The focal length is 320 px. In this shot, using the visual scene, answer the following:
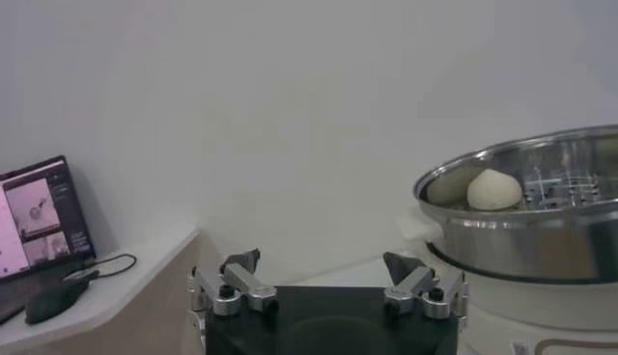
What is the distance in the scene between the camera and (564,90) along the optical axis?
2.059 feet

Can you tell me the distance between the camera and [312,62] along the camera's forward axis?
2.181ft

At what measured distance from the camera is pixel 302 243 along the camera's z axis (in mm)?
747

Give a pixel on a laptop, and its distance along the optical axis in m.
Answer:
(39, 217), 0.738 m

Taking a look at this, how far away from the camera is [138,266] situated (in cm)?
57.9

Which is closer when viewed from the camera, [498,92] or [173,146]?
[498,92]

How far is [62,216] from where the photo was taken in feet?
2.408

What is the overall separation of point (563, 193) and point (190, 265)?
2.493ft

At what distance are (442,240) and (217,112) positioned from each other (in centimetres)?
53.9

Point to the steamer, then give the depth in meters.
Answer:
(541, 232), 0.275 meters

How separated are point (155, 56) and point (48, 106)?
292mm

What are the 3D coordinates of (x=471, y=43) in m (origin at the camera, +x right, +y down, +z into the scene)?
(0.321, -0.268, 0.627)

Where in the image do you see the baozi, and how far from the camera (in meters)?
[492, 189], 0.462 meters

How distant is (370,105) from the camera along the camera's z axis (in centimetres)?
67.2

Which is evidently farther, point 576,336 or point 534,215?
point 576,336

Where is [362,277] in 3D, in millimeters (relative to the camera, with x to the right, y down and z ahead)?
(111, 210, 676)

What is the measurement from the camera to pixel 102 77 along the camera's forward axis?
0.709m

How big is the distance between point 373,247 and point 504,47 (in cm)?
49.4

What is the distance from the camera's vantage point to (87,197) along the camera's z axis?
0.765m

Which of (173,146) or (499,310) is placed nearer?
(499,310)
